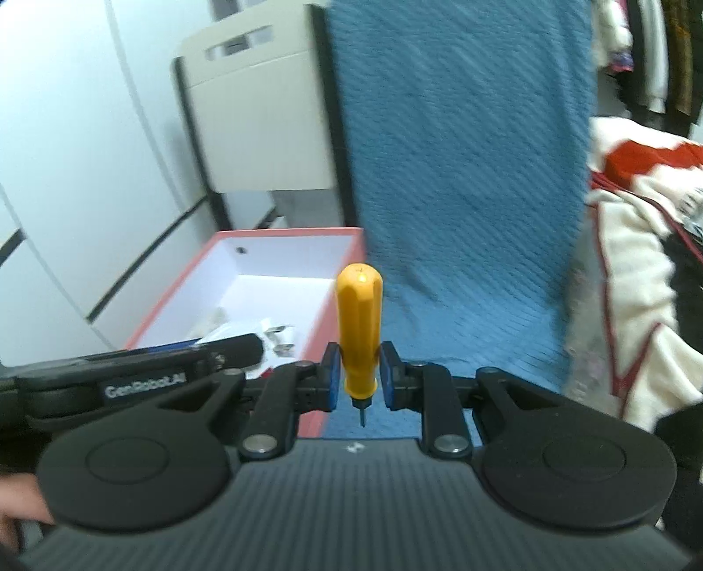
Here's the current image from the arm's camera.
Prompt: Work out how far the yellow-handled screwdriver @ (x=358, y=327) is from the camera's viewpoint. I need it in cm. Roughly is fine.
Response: 12 centimetres

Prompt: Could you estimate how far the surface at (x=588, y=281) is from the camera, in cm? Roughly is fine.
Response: 40 centimetres

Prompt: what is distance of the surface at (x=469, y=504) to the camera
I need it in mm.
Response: 40 millimetres

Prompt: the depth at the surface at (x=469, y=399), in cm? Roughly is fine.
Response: 9 centimetres

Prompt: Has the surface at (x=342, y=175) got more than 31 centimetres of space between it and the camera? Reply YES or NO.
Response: YES

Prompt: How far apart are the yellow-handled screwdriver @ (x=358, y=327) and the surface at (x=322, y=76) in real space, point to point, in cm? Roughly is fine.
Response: 44 centimetres

